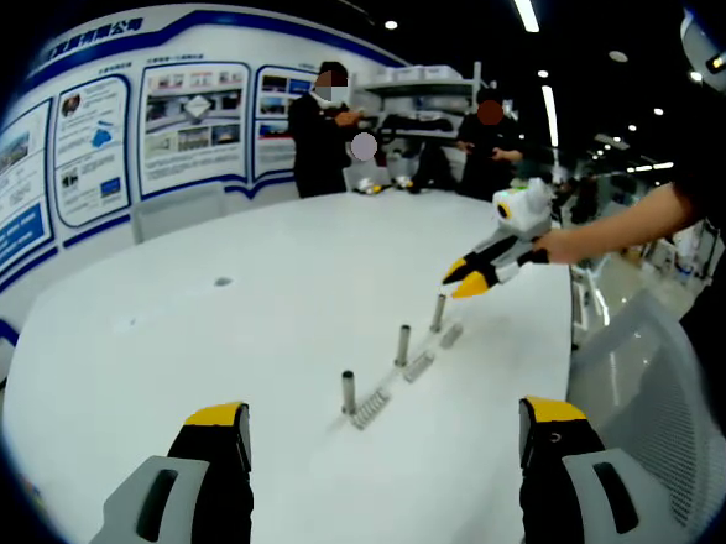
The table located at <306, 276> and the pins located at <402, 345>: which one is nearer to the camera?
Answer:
the pins
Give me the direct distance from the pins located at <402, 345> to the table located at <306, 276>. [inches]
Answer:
11 inches
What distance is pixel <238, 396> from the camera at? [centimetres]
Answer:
25 centimetres
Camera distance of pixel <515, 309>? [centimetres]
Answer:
42 centimetres
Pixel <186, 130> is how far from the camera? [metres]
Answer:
1.45 metres
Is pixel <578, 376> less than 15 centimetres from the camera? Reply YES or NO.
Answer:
NO
